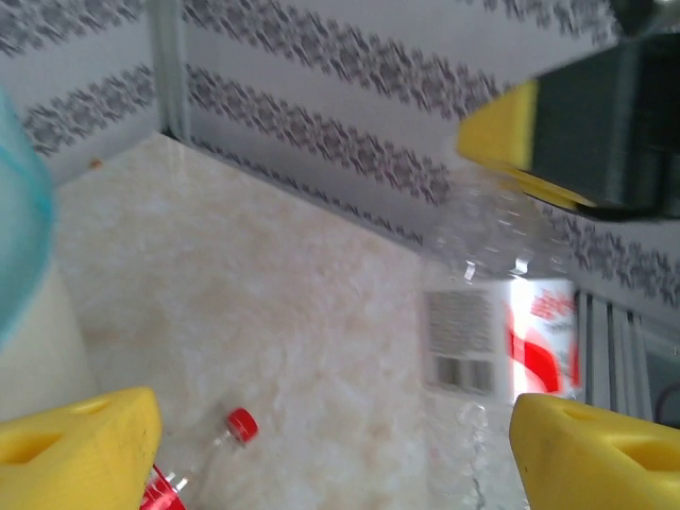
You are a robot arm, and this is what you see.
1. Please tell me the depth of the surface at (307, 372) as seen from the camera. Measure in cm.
Close to 45.6 cm.
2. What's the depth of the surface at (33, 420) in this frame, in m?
Roughly 0.074 m from the viewpoint.
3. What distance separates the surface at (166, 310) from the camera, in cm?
Around 47.7 cm.
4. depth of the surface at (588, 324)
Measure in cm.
57.7 cm.
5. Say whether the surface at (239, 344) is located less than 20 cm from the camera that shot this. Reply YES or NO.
NO
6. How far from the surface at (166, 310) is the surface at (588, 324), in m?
Approximately 0.556 m.
